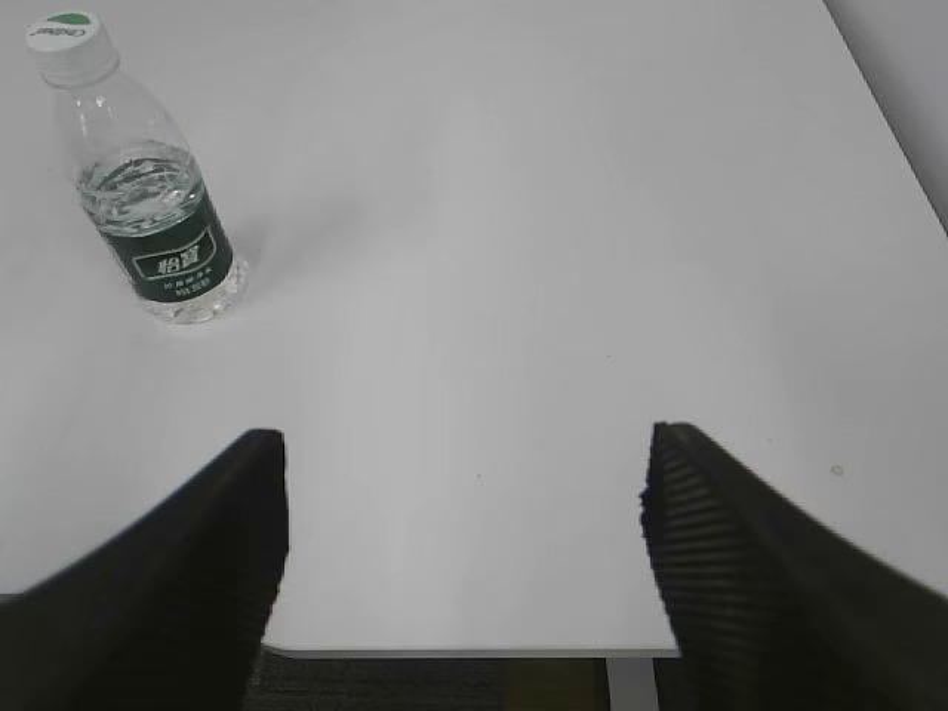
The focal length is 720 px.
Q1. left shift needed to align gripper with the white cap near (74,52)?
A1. Yes

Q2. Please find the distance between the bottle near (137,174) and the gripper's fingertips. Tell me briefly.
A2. Roughly 30.1 cm.

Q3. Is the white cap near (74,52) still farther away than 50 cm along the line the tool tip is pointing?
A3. No

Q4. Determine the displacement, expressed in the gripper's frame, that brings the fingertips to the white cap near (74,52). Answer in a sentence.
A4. Move 16.1 cm left, 5.2 cm up and 23.2 cm forward.

